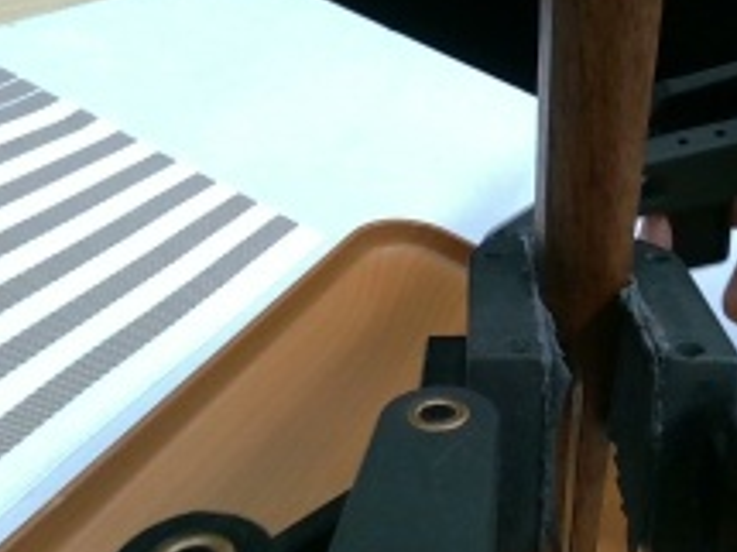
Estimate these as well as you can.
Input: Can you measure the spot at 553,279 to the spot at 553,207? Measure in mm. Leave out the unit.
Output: 10
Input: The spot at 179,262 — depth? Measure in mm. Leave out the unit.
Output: 320
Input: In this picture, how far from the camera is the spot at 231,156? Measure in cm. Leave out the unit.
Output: 38.4
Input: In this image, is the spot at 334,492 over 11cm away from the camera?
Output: Yes
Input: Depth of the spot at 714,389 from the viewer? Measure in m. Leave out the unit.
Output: 0.072
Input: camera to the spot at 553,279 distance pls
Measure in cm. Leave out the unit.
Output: 9.0
